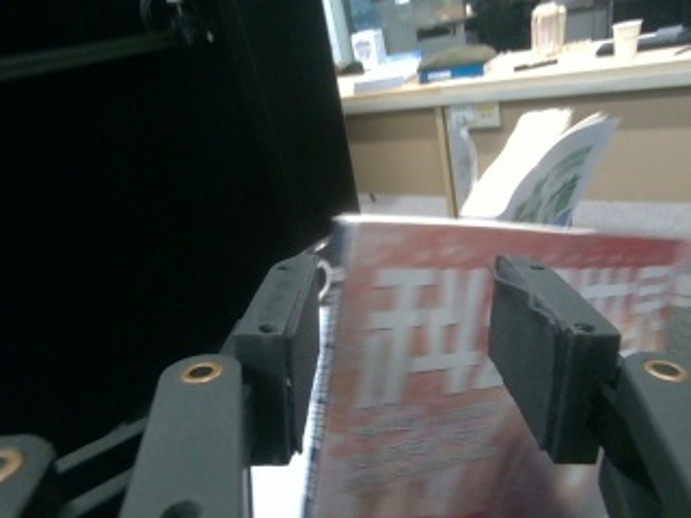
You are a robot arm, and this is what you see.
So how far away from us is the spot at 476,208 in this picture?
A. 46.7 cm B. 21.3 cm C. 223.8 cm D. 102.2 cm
B
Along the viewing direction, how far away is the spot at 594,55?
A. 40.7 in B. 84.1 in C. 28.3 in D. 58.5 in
D
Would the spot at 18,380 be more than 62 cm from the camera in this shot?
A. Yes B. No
A
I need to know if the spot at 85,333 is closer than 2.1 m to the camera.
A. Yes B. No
A
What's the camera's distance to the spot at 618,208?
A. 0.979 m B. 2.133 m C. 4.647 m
B
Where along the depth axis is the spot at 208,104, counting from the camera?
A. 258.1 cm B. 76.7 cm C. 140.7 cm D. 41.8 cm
C
